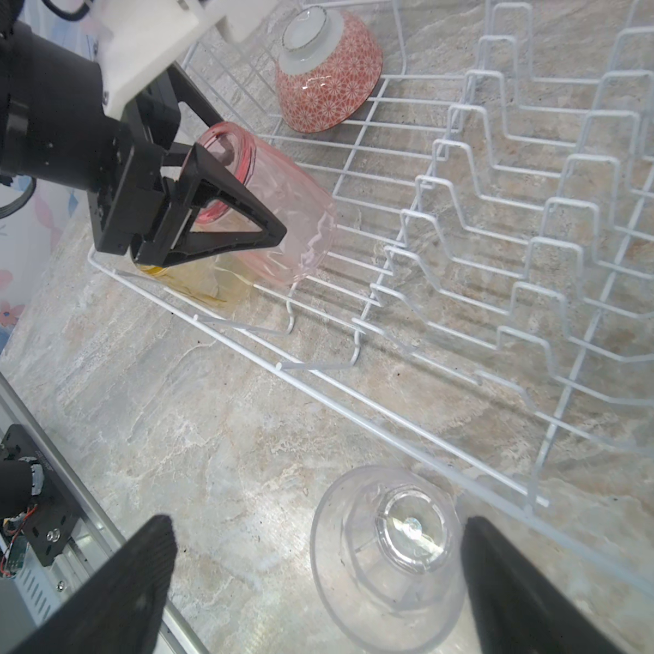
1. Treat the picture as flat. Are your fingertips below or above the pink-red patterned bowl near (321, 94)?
below
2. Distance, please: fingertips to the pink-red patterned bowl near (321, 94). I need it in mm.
about 358 mm
